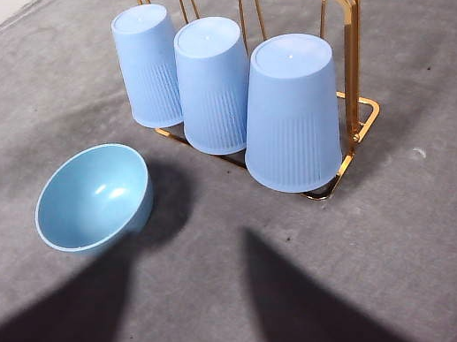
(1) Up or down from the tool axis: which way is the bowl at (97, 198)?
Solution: down
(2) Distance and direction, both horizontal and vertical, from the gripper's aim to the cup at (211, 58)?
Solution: 2.0 cm right, 2.2 cm up
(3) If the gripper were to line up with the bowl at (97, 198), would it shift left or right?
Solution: left
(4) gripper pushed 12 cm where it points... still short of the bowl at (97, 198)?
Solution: yes
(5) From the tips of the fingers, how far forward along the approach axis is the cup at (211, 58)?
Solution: 22.0 cm
